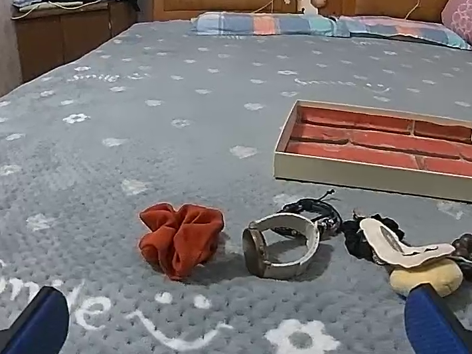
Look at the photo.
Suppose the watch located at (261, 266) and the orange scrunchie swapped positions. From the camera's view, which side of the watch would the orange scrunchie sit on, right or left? Right
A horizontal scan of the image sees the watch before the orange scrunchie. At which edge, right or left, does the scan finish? Left
